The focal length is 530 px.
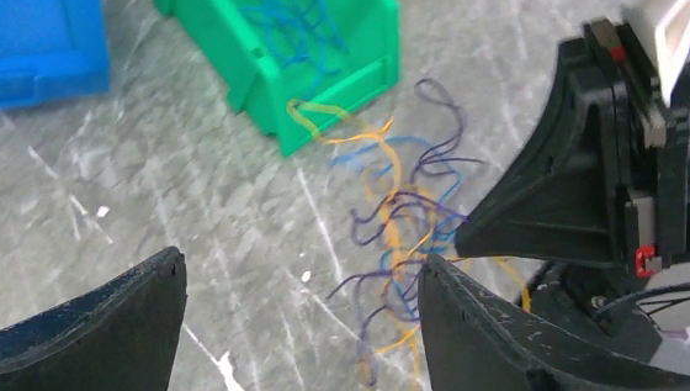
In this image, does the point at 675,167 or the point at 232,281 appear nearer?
the point at 675,167

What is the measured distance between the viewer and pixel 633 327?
1.571ft

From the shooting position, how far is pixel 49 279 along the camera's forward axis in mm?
312

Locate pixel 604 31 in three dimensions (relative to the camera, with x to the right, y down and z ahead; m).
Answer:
(0.110, -0.070, 0.230)

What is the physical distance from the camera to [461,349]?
0.339ft

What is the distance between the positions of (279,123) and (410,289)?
162mm

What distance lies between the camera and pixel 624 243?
247 millimetres

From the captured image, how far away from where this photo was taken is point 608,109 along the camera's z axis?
0.21m

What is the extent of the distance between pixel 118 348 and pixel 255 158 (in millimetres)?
295

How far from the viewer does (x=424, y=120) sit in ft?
1.51

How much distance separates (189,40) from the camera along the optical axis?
0.39 metres

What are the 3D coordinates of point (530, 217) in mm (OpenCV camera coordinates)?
(92, 11, 267)

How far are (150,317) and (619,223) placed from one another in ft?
0.68

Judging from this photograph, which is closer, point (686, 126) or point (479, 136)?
point (686, 126)

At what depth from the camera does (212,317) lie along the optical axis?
343 millimetres

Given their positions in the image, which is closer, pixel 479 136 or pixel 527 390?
pixel 527 390

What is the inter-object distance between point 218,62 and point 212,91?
23 mm
